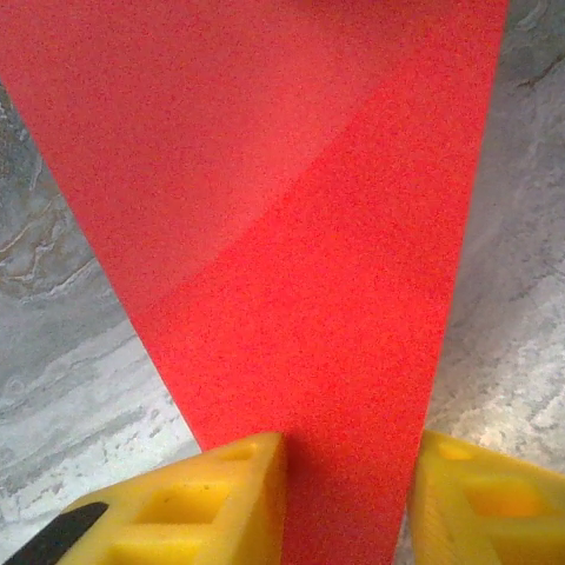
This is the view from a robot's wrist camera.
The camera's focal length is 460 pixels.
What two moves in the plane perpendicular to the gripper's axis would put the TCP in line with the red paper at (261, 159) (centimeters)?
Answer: left: 1.8 centimeters; up: 5.3 centimeters
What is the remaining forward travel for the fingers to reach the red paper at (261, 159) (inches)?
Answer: around 1.2 inches
